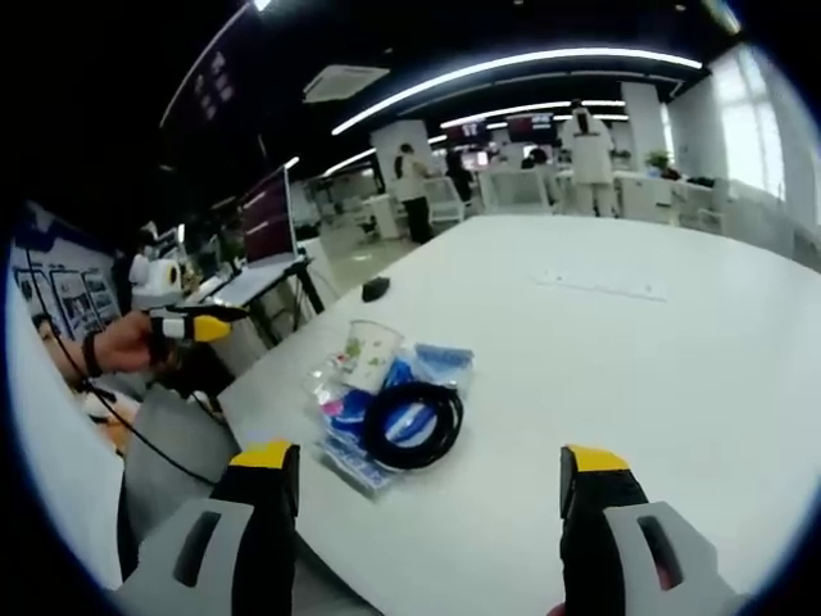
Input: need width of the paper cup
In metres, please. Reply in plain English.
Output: 0.063 metres wide.
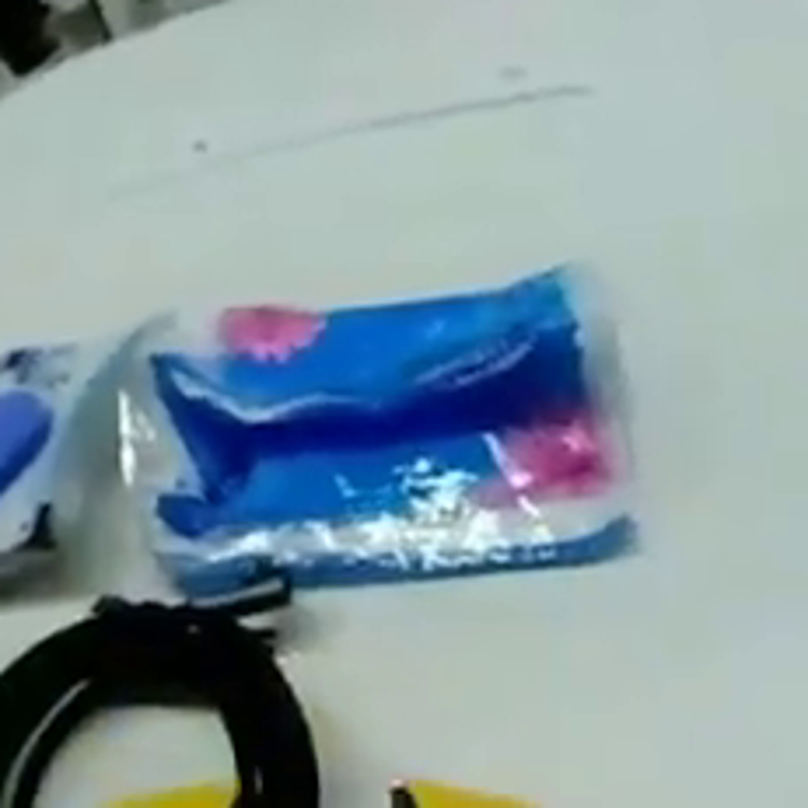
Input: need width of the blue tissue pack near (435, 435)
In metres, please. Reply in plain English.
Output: 0.141 metres wide.
